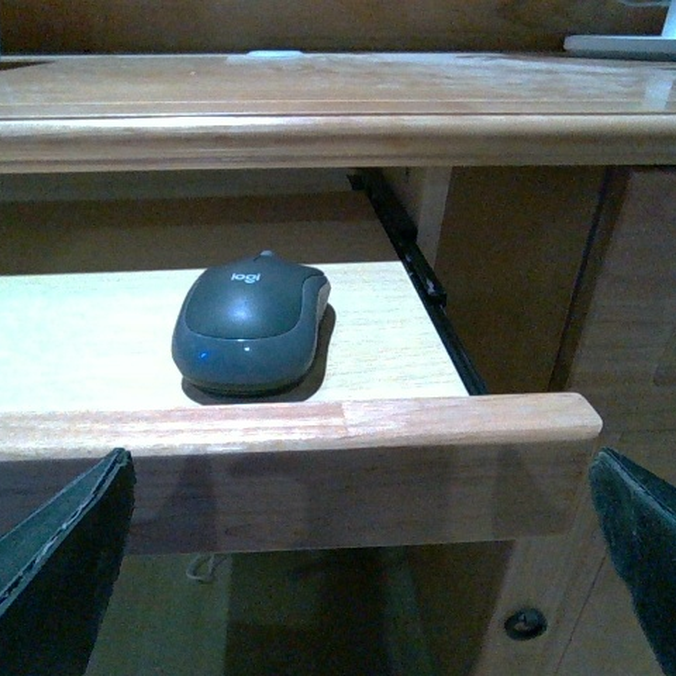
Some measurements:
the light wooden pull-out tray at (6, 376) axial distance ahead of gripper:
4.7 in
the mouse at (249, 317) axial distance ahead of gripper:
4.7 in
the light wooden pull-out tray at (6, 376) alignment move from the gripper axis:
left 5.4 in, then down 2.3 in
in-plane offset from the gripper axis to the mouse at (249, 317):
left 1.3 in, then down 1.2 in
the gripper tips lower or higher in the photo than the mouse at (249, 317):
lower
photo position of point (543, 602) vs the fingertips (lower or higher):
lower
